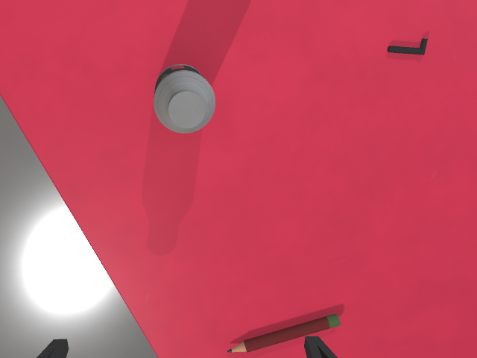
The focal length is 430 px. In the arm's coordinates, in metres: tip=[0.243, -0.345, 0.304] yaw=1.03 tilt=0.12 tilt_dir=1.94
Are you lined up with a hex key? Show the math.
Hex key: at (409, 49)
Going straight down, the gripper lands at: (168, 123)
Error right in the image ≈ 0.253 m
Error up in the image ≈ 0.074 m
Image right, in the arm's axes = (cos(yaw), sin(yaw)) = (cos(1.03), sin(1.03)) = (0.515, 0.857)
Image up, in the arm's axes = (-sin(yaw), cos(yaw)) = (-0.857, 0.515)
Move = error right * image right + error up * image up = 0.253 * (0.515, 0.857) + 0.074 * (-0.857, 0.515) = (0.067, 0.255) m
Goal = tip + move = (0.243, -0.345) + (0.067, 0.255) = (0.310, -0.090) m
Length of the move = sqrt(0.067^2 + 0.255^2) = 0.264 m
Lined up (within 0.02 m)? 0.264 >= 0.02, so no
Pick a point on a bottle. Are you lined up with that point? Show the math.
Bottle: at (183, 99)
Going straight down, the gripper lands at: (168, 123)
Error right in the image ≈ 0.011 m
Error up in the image ≈ 0.043 m
Image right, in the arm's axes = (cos(yaw), sin(yaw)) = (cos(1.03), sin(1.03)) = (0.515, 0.857)
Image up, in the arm's axes = (-sin(yaw), cos(yaw)) = (-0.857, 0.515)
Move = error right * image right + error up * image up = 0.011 * (0.515, 0.857) + 0.043 * (-0.857, 0.515) = (-0.031, 0.032) m
Goal = tip + move = (0.243, -0.345) + (-0.031, 0.032) = (0.212, -0.313) m
Length of the move = sqrt((-0.031)^2 + 0.032^2) = 0.045 m
Lined up (within 0.02 m)? 0.045 >= 0.02, so no
